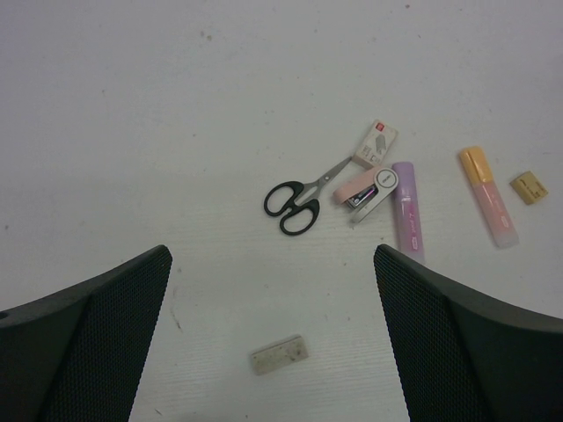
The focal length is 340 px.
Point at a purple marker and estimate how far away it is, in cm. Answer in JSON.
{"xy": [411, 246], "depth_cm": 35.8}
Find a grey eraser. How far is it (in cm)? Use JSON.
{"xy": [286, 352], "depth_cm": 33.4}
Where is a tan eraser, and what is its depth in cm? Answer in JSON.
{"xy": [526, 185], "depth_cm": 38.0}
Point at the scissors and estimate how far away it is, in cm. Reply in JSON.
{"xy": [300, 188], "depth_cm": 37.9}
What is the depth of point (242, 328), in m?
0.347
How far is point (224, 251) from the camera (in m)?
0.364
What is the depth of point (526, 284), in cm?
36.6
